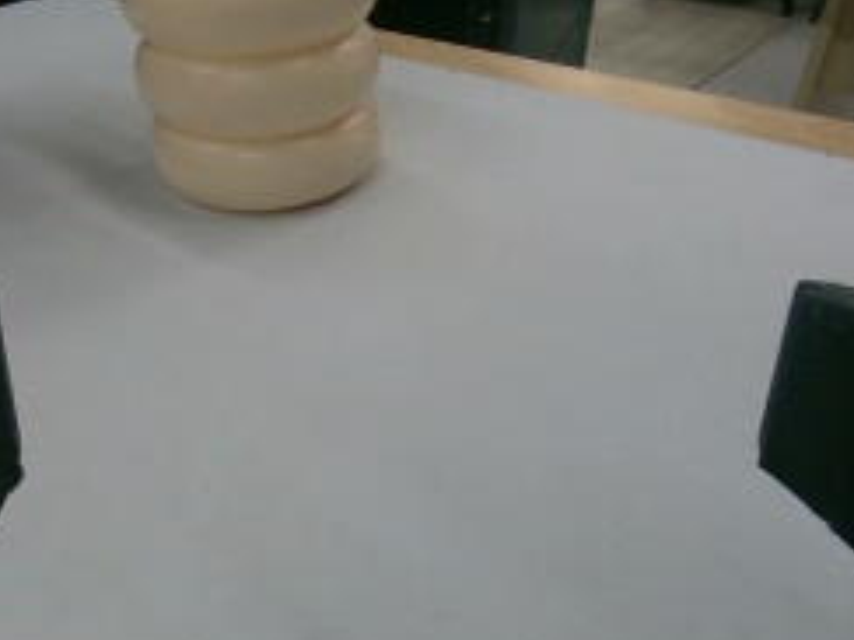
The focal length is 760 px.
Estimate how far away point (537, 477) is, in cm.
19.7
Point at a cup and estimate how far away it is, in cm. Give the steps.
Location: (264, 85)
Edges: (137, 86), (378, 46)
Apparent size = √((378 − 137)² + (86 − 46)²) = 244 px
True size ≈ 9.8 cm
Distance = focal length × true size ÷ apparent size = 760 × 9.8 ÷ 244 = 30.5 cm
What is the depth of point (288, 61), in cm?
28.3
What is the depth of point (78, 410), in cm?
22.6
